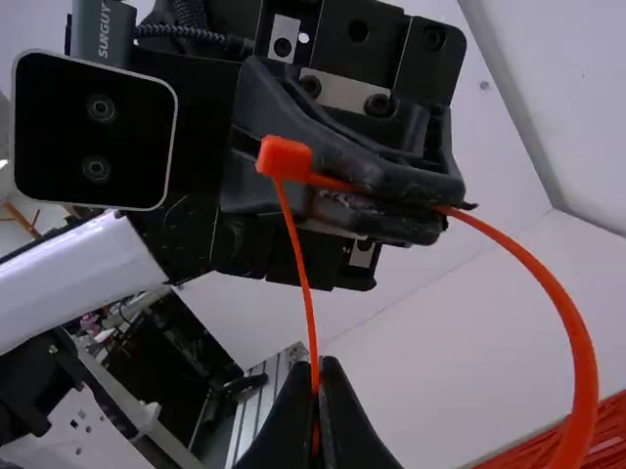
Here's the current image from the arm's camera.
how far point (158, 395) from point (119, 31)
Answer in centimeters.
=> Approximately 221.8 centimetres.
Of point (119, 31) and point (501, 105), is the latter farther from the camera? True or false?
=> True.
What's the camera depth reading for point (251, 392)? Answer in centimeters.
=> Approximately 82.6 centimetres.
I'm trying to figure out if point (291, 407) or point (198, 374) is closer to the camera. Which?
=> Point (291, 407).
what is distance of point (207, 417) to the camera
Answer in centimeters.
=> Approximately 219.3 centimetres.
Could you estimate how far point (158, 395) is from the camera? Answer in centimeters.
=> Approximately 200.3 centimetres.
